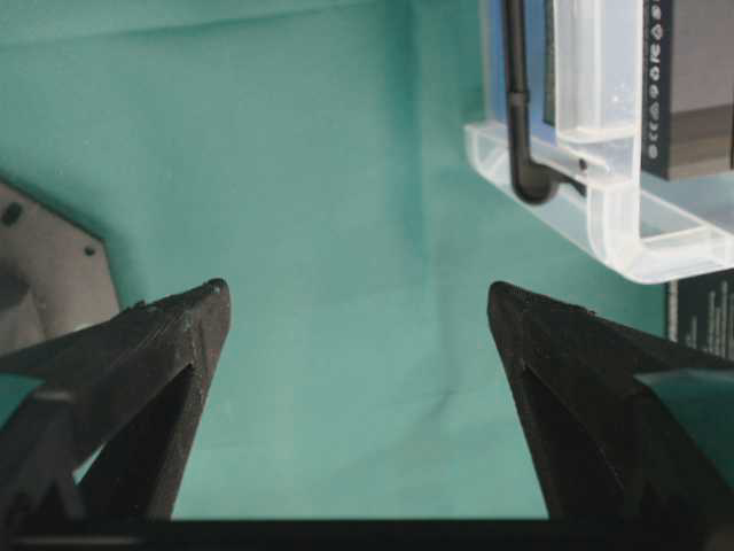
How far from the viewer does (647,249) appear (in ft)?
0.886

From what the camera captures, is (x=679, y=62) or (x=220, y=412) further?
(x=220, y=412)

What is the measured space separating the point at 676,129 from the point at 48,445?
0.291m

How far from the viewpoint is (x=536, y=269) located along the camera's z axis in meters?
0.433

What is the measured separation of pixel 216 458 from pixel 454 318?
0.165 m

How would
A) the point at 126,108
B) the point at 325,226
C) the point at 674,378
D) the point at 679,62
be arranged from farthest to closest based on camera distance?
the point at 325,226
the point at 126,108
the point at 679,62
the point at 674,378

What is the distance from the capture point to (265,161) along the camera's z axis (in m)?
0.380

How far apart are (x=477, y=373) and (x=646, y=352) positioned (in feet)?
1.131

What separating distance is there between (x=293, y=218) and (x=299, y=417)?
4.86 inches

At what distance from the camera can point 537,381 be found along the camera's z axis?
140mm

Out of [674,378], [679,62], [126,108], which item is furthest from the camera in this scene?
[126,108]

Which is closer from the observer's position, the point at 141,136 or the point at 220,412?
the point at 141,136

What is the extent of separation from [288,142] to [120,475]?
0.270m

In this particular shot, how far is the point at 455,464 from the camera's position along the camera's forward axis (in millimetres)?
471

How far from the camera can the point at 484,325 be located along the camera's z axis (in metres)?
0.439

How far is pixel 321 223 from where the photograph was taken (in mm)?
397

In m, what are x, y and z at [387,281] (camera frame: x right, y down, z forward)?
(0.019, 0.006, 0.416)

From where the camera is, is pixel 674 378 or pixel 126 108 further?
pixel 126 108

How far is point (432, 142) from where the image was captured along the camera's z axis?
1.292 feet

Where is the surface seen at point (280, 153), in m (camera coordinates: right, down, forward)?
(-0.038, -0.061, 0.380)

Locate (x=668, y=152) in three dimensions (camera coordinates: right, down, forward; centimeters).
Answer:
(13.5, -5.1, 31.3)

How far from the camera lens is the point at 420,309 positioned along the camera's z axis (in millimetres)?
426

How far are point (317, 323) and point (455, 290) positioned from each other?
0.273 feet
